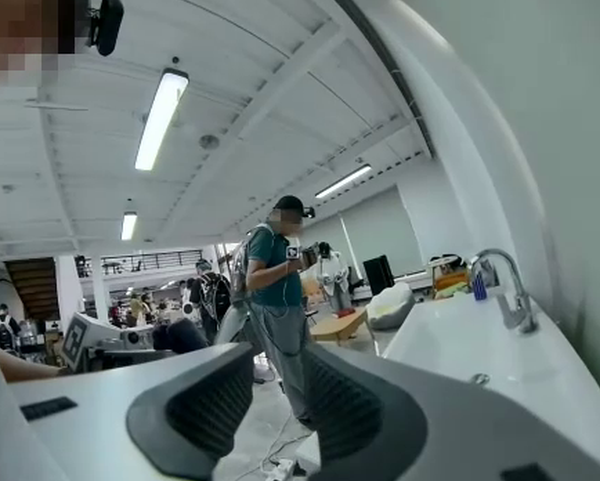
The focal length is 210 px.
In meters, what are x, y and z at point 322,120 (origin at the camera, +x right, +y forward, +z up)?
(0.326, 2.548, 1.575)

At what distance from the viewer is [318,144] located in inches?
120.30

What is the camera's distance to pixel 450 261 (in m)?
2.945

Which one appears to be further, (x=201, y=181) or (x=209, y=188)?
(x=209, y=188)

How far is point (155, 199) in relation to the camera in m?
2.913

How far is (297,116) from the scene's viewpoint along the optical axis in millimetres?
2340

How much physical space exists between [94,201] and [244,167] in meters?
2.425

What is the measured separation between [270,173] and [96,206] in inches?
117.16

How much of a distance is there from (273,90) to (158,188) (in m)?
2.234

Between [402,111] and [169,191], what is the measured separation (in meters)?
3.566

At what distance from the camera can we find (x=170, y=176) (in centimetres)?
254.9

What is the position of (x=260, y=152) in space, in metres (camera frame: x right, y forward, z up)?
(-0.549, 2.830, 1.270)

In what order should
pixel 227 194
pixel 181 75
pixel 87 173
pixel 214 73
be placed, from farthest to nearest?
pixel 227 194, pixel 87 173, pixel 214 73, pixel 181 75

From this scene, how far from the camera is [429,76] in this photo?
78.4 centimetres

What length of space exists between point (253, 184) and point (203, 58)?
2.425 m

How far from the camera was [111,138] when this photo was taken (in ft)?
5.043

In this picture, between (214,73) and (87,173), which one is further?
(87,173)

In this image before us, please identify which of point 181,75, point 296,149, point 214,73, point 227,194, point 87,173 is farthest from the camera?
point 227,194

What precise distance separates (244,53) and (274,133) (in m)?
1.187

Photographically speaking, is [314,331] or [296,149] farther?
[296,149]

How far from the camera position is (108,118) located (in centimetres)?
131.4

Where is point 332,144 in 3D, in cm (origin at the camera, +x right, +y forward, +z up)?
(53.5, 315.1, 152.0)

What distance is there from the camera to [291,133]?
2618 millimetres
